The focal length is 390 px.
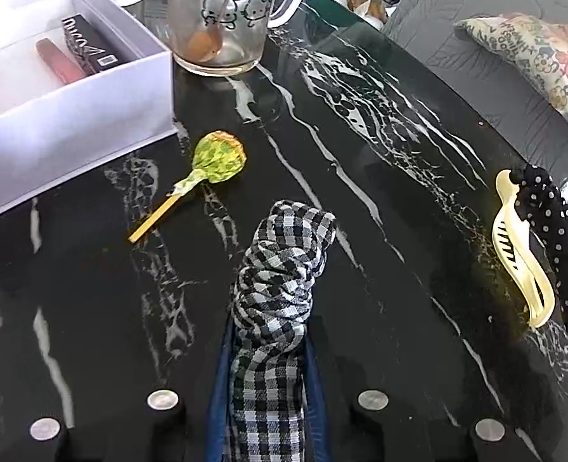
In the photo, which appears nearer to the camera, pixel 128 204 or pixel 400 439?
pixel 400 439

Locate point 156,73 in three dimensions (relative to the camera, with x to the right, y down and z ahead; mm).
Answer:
(-69, -86, 192)

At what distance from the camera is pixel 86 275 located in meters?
0.168

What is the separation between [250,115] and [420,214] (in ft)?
0.424

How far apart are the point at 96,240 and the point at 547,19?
55.6 cm

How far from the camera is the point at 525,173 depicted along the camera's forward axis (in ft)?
0.566

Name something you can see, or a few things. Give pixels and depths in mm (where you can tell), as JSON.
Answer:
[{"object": "cream clip", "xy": [516, 252], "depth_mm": 205}, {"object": "glass mug", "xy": [224, 5]}, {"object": "open white box", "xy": [12, 151], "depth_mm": 160}, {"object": "green-wrapped lollipop", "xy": [218, 160], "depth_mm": 197}, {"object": "black marble table", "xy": [392, 151], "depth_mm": 257}]

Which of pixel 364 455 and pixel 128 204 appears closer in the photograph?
pixel 364 455

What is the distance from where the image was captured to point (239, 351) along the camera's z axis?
0.105 meters

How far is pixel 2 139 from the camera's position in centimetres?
15.1

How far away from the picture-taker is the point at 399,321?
181mm

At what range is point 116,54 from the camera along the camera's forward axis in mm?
233

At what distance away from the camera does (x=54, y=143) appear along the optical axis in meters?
0.177

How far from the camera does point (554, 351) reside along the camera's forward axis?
7.16 inches

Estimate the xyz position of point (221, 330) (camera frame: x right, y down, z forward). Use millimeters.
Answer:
(-17, 28, 106)

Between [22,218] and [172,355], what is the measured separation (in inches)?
4.54

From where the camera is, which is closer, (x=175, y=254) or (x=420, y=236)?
(x=175, y=254)

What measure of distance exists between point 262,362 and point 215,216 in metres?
0.111
